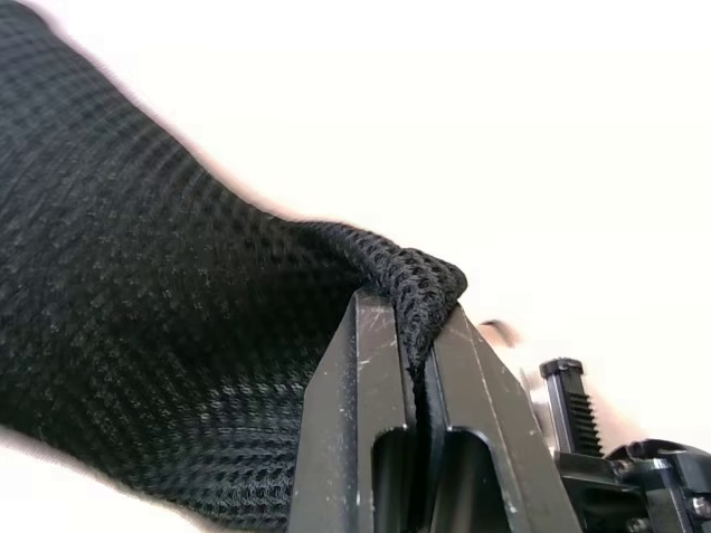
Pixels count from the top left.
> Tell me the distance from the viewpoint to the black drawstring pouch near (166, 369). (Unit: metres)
Roughly 0.086 metres.
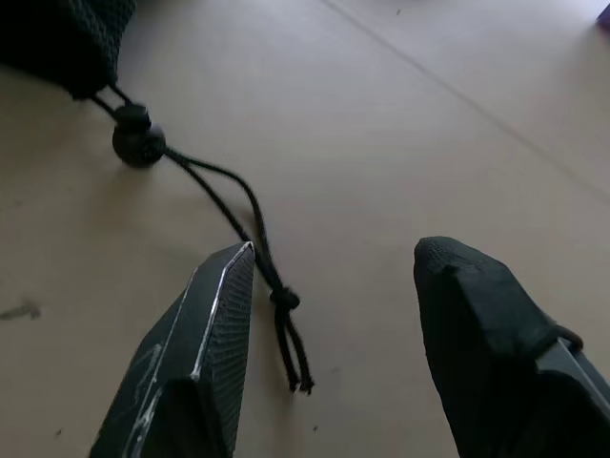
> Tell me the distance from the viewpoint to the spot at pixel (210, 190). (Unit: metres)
Roughly 0.133 metres.
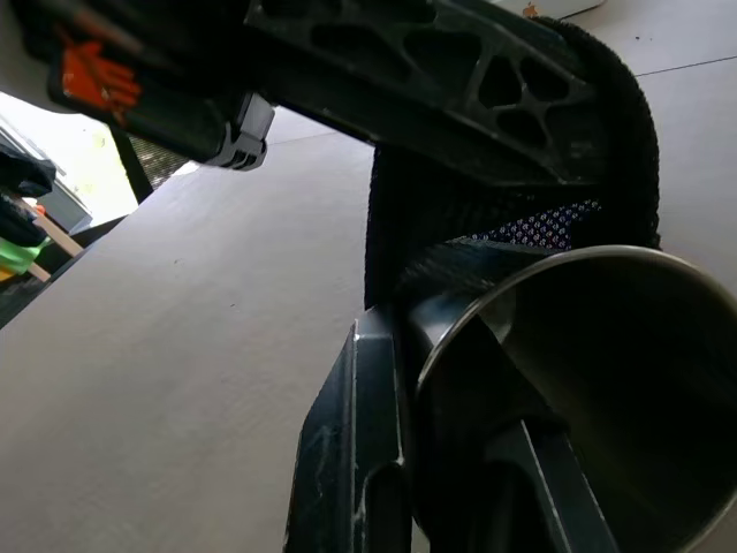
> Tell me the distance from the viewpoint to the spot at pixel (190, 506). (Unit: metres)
Roughly 0.167 metres.
